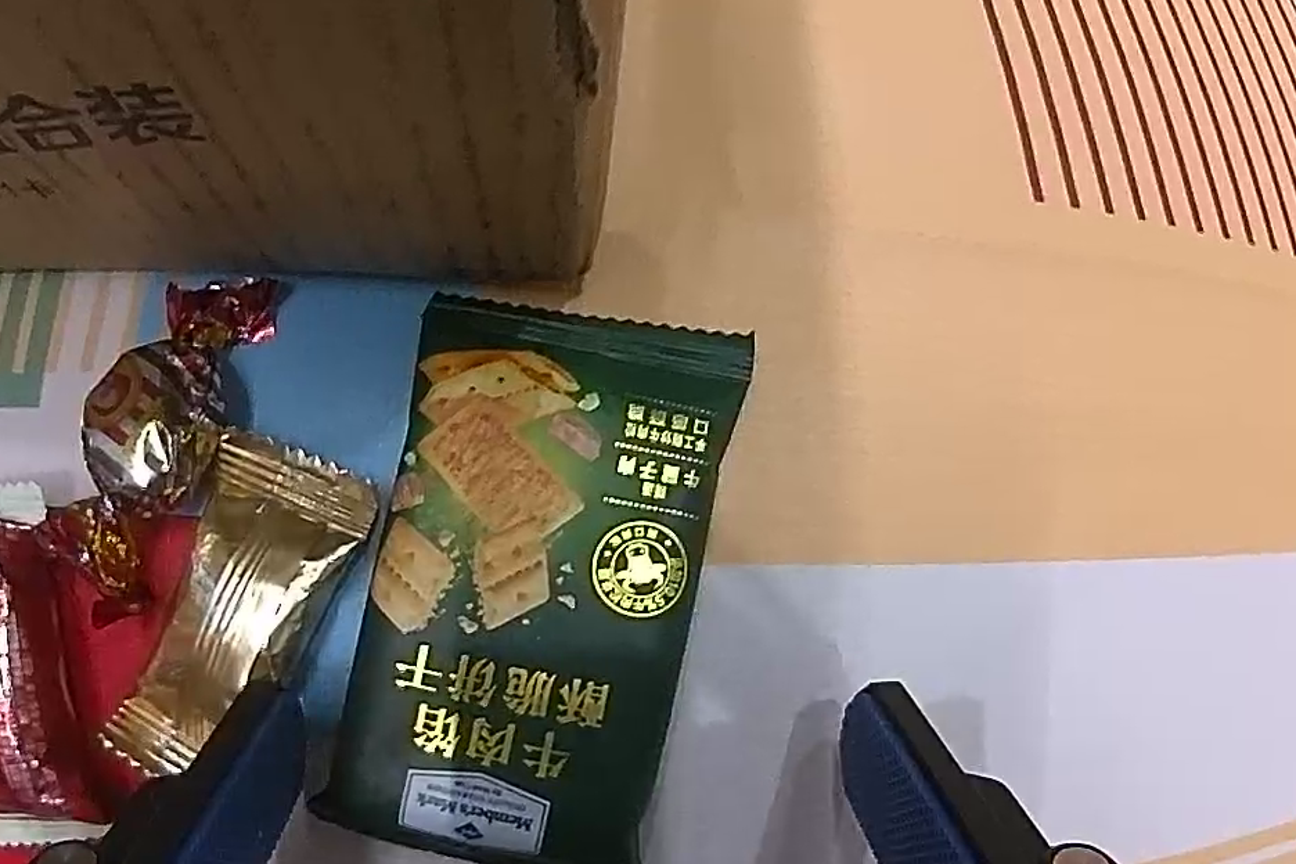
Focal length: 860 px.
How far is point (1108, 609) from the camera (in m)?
0.132
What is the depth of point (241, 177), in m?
0.104
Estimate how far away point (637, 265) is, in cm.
14.4
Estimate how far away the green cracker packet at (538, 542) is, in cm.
13.3
